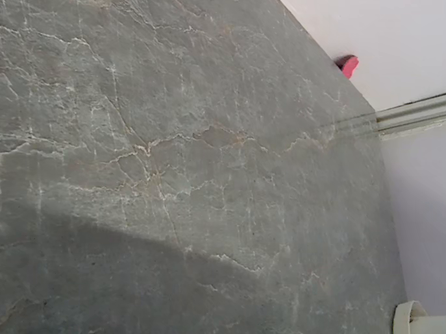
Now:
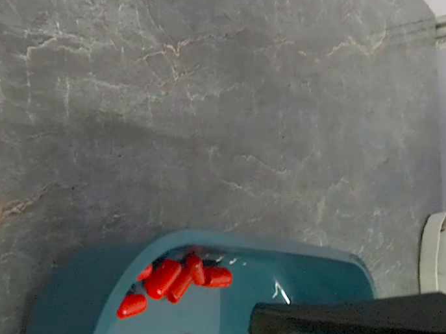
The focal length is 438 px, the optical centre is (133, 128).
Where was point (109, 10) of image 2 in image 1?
[81, 113]
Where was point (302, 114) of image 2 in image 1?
[269, 209]
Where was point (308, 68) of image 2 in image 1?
[270, 163]
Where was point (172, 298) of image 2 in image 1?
out of view
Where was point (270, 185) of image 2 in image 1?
[245, 285]
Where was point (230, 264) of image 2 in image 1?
out of view
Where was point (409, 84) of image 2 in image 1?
[362, 175]
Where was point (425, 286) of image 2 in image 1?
out of view
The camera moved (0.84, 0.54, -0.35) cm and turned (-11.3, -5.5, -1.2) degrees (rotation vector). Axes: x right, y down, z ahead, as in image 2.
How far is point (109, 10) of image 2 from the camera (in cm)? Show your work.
Same point in image 1: (81, 113)
Lens distortion: small, but non-square pixels can throw off triangulation
Depth ~ 24.0 cm
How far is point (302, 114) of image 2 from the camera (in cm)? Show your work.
Same point in image 1: (269, 209)
Lens distortion: small, but non-square pixels can throw off triangulation
Depth ~ 37.4 cm
